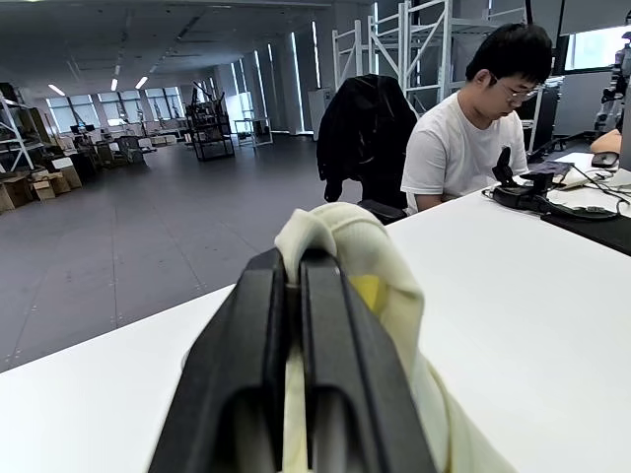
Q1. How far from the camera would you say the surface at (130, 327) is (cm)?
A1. Somewhere near 47.7 cm.

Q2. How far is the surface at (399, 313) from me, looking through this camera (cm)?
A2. I'd say 10.2 cm.

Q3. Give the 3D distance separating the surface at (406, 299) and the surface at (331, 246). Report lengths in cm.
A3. Somewhere around 3.4 cm.

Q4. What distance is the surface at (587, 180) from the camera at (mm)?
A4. 854 mm or so.

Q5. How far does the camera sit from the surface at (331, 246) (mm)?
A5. 89 mm, roughly.

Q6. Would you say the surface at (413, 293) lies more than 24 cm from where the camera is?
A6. no

